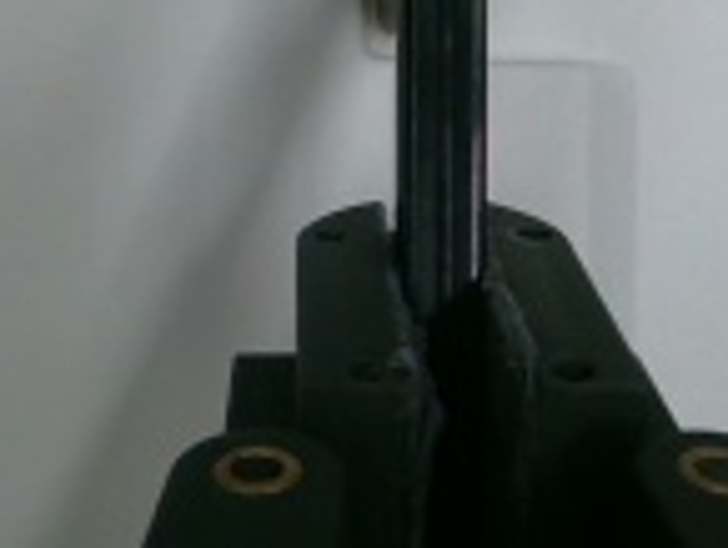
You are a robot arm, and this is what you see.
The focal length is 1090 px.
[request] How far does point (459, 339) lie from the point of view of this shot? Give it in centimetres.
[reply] 9.6 centimetres
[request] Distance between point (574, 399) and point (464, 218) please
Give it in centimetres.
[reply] 2.2 centimetres
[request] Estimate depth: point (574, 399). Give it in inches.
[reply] 3.1 inches
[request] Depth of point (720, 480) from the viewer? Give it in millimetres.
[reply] 75 millimetres
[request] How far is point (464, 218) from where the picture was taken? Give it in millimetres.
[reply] 96 millimetres
